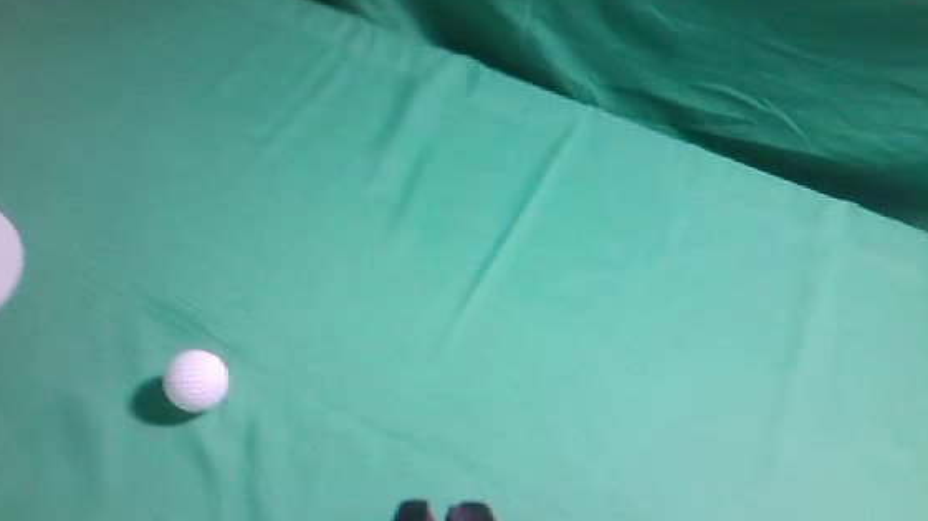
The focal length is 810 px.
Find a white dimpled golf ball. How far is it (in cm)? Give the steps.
Pixel: (196, 381)
Edge pixels: (164, 381), (227, 381)
Apparent span = 227 - 164 = 63 px
Actual span ≈ 4.0 cm
Distance = focal length × actual span / apparent span = 810 × 4.0 / 63 = 51.4 cm
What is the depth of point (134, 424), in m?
0.56
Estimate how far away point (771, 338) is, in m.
0.59
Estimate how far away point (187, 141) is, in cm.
72.0
